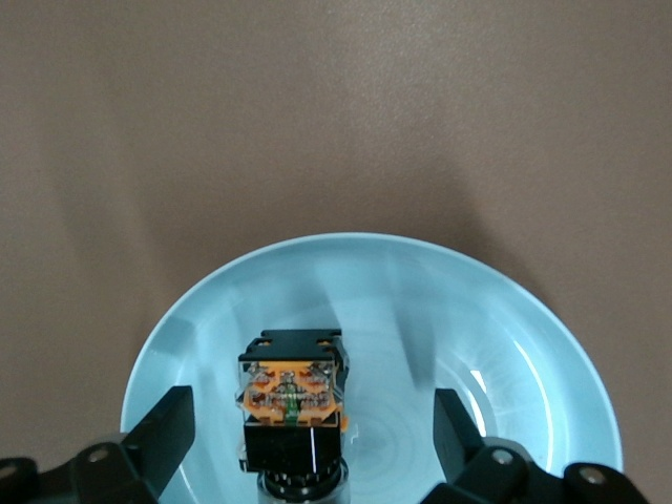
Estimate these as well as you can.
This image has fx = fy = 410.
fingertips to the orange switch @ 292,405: 27 millimeters
